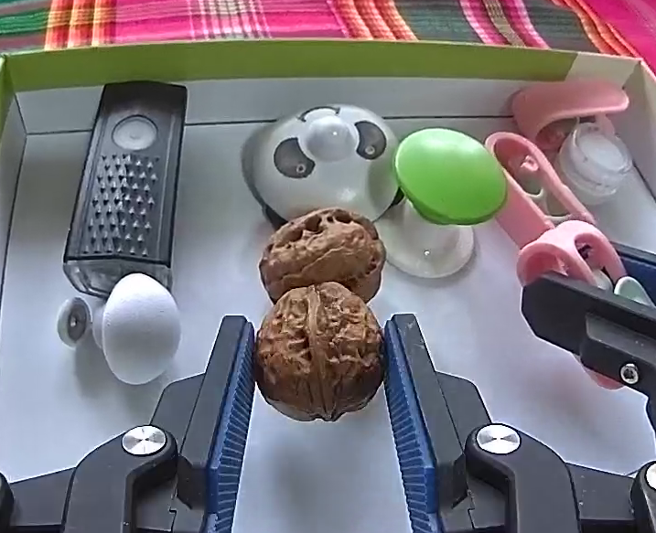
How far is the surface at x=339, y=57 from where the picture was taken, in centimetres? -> 16.8 centimetres
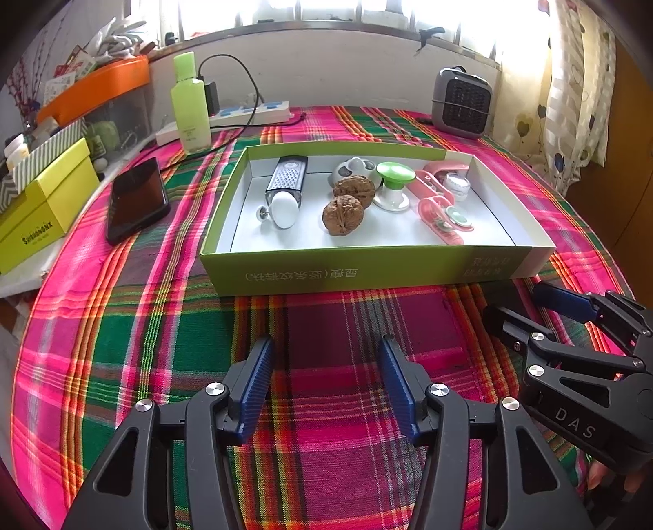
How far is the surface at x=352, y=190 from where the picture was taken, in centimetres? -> 17.6 centimetres
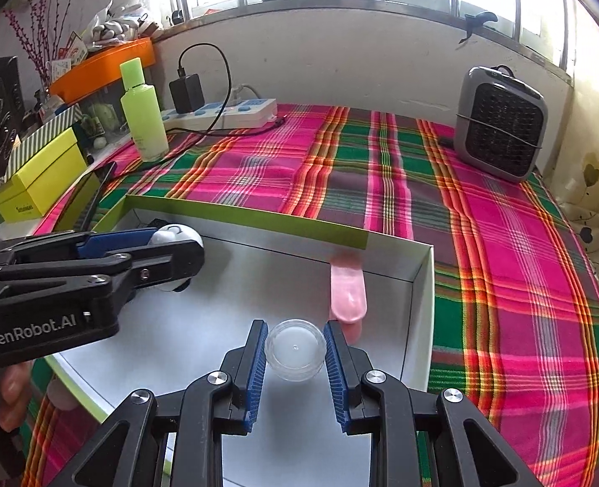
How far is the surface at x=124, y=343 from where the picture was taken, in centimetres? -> 13.2 centimetres
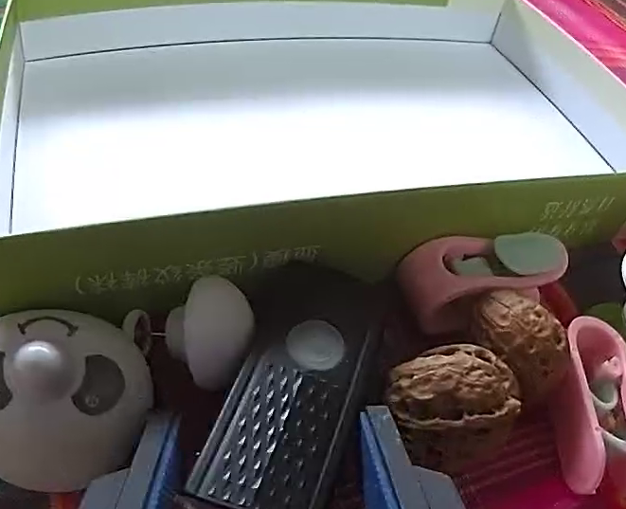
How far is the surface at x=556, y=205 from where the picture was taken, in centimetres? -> 16.5 centimetres
